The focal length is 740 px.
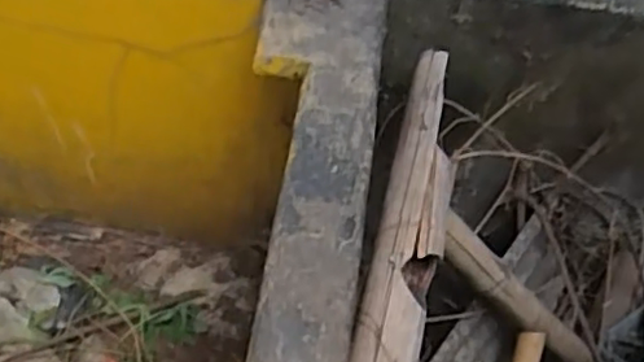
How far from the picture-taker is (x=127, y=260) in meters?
1.60

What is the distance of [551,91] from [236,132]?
0.51 m

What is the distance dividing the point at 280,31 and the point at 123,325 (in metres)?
0.75

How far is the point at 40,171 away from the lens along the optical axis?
4.812ft

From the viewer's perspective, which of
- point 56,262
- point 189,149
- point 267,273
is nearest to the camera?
point 267,273

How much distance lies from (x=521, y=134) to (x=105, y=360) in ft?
2.83

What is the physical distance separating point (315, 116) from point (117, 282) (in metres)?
0.84

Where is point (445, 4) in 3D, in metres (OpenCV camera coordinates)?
(0.163, -0.236, 1.020)

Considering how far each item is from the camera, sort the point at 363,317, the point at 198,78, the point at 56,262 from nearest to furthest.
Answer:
the point at 363,317, the point at 198,78, the point at 56,262

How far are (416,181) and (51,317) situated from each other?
84.6 centimetres

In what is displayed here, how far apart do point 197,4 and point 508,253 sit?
0.62 meters

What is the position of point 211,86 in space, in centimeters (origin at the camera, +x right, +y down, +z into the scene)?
(-17.9, -15.3, 119.4)

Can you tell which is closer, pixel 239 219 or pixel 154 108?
pixel 154 108

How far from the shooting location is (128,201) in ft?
4.95

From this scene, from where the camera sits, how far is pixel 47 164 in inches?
56.60

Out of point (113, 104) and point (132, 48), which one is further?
point (113, 104)

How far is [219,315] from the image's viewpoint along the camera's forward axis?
1.50 m

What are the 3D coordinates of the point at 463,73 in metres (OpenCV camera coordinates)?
(0.202, -0.155, 1.098)

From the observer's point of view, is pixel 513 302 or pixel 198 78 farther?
pixel 198 78

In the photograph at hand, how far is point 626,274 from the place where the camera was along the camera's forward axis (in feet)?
4.45

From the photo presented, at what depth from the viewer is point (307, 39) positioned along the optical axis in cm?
91.8

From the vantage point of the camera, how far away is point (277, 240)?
0.74m

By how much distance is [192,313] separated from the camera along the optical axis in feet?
4.87
